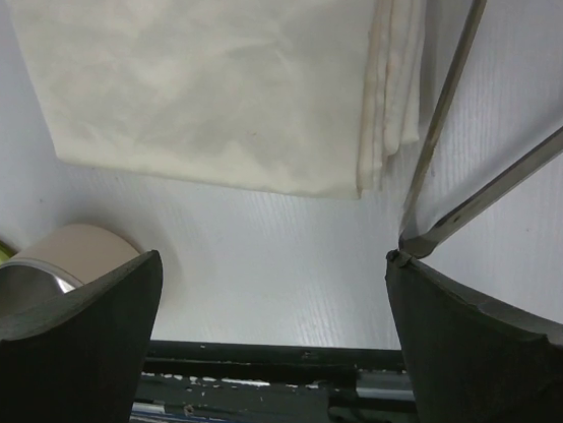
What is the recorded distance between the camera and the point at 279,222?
0.272 metres

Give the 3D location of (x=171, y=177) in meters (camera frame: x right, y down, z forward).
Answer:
(-0.073, -0.022, 0.261)

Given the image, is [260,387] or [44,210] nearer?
[44,210]

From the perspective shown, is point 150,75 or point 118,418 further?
point 150,75

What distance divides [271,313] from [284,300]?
18 millimetres

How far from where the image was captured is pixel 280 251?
0.283 meters

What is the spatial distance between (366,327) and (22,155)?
0.977 feet

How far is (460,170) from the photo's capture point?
8.82 inches

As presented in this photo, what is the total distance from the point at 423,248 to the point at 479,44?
0.117 metres

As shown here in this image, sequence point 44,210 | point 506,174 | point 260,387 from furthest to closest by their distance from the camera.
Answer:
point 260,387 → point 44,210 → point 506,174

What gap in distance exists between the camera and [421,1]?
170 mm

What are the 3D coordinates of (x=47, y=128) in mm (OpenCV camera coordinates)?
(-173, -61, 289)

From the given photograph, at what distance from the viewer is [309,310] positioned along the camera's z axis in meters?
0.301

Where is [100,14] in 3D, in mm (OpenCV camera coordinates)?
(-103, -111, 221)

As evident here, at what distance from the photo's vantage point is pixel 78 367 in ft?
0.282

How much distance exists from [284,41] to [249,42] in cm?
1.9

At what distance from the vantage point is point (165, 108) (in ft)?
0.783

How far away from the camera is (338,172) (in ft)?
0.709

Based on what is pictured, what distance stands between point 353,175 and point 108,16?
6.44 inches

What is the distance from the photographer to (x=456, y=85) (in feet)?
0.663

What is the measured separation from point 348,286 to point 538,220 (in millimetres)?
123

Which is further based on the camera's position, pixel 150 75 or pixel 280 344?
pixel 280 344

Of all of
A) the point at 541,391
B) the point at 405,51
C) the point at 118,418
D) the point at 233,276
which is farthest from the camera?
the point at 233,276
